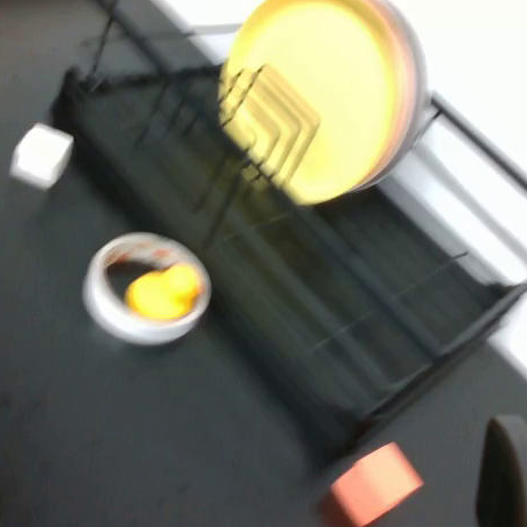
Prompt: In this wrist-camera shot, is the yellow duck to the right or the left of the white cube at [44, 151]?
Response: Right.

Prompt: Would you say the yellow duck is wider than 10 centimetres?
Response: Nope.

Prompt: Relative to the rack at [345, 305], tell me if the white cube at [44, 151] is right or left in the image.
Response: Left.

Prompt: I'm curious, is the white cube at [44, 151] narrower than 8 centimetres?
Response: Yep.

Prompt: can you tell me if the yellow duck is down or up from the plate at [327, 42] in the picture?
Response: Down.

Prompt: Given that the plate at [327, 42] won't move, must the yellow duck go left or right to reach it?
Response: Right.

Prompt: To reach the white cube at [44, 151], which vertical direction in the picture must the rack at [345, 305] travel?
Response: Up.

